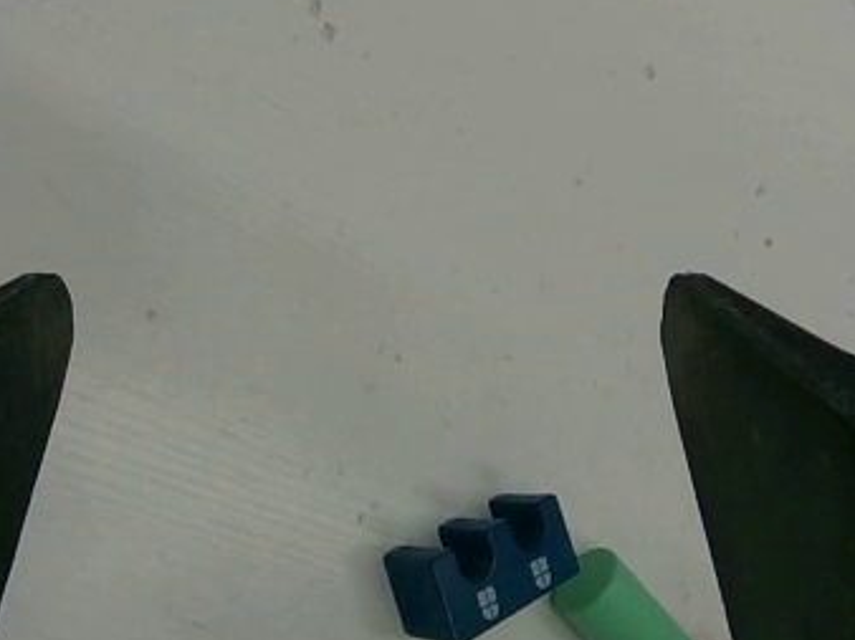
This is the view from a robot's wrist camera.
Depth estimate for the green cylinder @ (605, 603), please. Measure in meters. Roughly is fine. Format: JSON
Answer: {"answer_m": 0.35}
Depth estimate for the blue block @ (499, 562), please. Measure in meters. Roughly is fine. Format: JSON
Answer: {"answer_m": 0.33}
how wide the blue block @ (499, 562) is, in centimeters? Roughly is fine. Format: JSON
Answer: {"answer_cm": 3}
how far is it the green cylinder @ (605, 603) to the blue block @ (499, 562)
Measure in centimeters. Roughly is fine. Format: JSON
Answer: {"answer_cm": 5}
